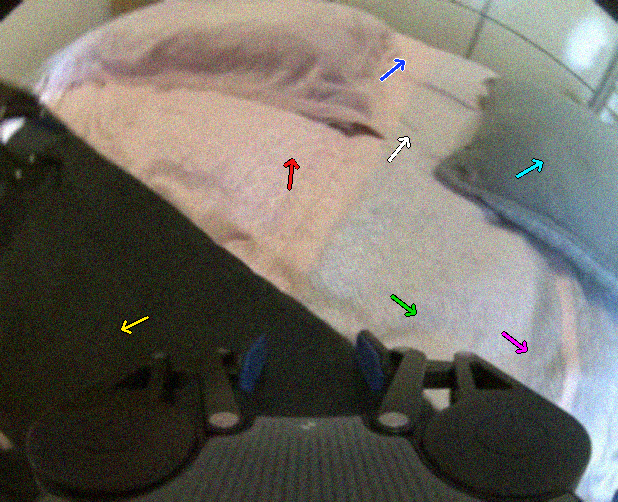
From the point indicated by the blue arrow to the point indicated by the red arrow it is 351 millimeters.
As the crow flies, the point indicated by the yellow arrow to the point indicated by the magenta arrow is 254 millimeters.
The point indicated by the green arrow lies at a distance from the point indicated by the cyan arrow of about 198 millimeters.
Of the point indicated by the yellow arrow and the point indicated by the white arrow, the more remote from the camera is the point indicated by the white arrow.
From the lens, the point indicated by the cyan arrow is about 187 millimeters away.
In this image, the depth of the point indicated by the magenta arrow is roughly 145 millimeters.
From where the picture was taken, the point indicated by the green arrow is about 158 millimeters away.
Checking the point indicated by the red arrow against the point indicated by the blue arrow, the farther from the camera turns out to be the point indicated by the blue arrow.
